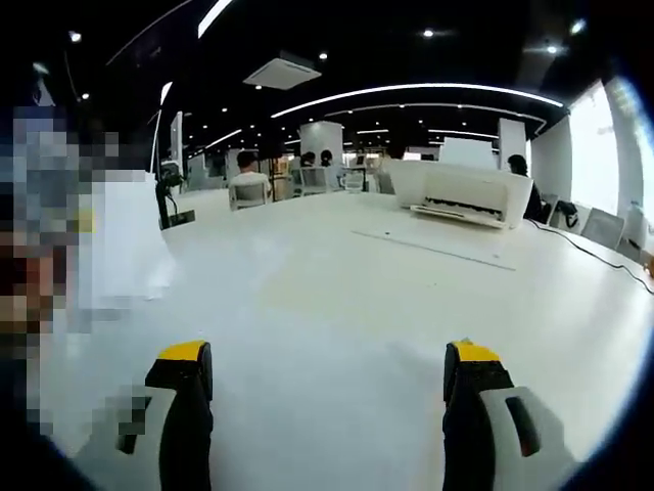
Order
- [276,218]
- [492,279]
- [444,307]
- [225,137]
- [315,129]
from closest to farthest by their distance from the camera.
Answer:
1. [444,307]
2. [492,279]
3. [276,218]
4. [225,137]
5. [315,129]

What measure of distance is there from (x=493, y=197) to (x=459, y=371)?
575 mm

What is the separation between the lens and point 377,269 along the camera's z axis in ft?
0.817

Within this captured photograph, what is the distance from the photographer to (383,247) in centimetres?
31.9

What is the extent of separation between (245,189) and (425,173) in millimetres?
2284

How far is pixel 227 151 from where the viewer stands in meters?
4.594

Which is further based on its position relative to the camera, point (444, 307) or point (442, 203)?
point (442, 203)

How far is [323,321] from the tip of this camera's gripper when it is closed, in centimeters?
3.9

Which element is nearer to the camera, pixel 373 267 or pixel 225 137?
pixel 373 267

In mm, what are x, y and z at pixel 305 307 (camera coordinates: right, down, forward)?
(-20, 52, 182)

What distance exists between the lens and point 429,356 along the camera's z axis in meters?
0.121

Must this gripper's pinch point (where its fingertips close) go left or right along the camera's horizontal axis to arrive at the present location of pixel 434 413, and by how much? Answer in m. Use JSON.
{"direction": "right", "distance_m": 0.046}

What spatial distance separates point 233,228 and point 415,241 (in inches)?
14.36

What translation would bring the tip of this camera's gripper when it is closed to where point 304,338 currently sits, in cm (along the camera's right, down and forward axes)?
(-2.9, 1.0, 1.9)

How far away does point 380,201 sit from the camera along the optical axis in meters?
0.763

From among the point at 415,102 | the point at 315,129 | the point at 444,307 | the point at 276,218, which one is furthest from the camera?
the point at 315,129

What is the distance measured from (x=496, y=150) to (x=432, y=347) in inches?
243.89

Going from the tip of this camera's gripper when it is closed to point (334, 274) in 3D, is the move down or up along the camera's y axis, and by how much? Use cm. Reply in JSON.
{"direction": "up", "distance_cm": 2.6}

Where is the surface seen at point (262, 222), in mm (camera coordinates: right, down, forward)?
(-150, -58, 474)

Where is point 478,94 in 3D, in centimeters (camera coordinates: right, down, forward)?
(301.1, -306.5, 265.3)

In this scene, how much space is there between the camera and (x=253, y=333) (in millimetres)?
147

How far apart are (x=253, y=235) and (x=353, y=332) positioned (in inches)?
11.40

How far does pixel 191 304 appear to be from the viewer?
176 millimetres

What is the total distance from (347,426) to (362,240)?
0.285 metres

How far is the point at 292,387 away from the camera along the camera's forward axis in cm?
10.5

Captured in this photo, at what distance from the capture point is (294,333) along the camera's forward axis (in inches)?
5.91

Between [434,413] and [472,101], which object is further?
[472,101]
